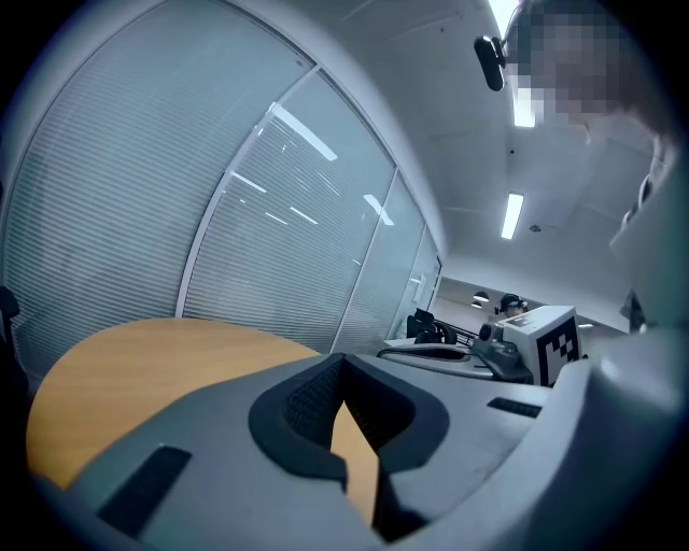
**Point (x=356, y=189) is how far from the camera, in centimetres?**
109.2

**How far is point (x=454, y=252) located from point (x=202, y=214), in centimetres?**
432.1

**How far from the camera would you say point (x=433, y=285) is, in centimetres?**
328.8

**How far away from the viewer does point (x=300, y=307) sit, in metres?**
1.011

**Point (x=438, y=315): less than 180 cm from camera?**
No

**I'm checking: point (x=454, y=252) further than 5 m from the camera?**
No

